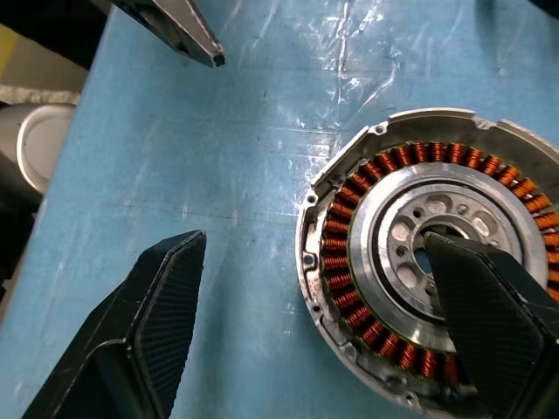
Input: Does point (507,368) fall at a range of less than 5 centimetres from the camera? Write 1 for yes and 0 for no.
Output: 0
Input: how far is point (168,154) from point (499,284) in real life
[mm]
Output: 140 millimetres
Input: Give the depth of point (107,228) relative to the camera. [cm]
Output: 15.5 centimetres
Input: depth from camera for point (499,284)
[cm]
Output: 6.9 centimetres
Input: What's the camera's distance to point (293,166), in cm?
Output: 15.4 centimetres
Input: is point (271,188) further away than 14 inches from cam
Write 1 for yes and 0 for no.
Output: 0
